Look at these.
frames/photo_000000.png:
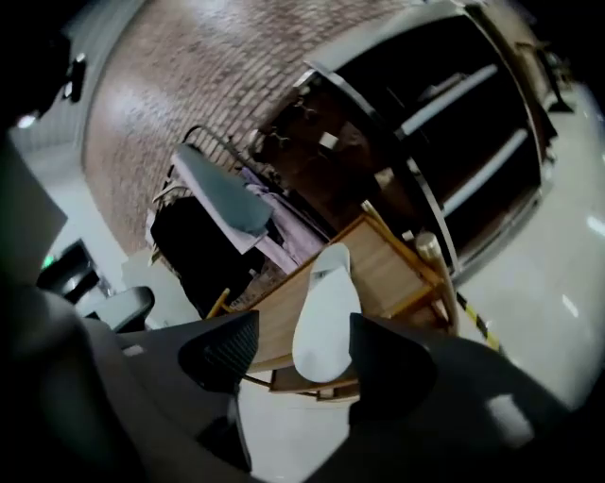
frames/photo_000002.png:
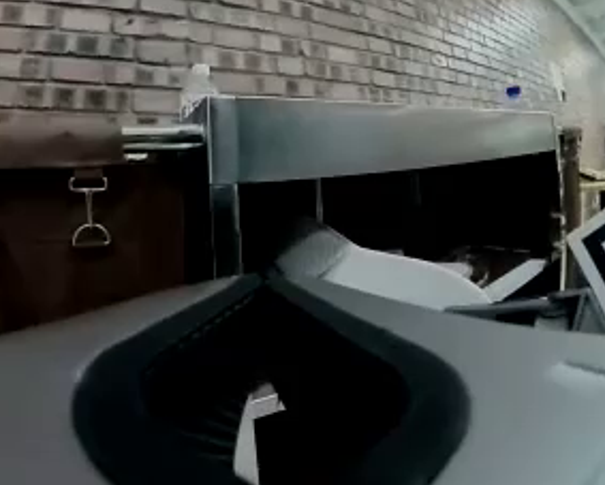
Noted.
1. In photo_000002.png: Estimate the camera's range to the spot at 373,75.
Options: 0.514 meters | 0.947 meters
0.947 meters
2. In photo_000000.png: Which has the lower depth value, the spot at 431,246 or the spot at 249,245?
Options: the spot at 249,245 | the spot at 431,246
the spot at 431,246
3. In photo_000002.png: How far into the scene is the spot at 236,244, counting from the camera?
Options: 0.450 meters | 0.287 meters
0.287 meters
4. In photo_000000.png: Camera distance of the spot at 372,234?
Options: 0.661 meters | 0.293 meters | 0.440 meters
0.293 meters
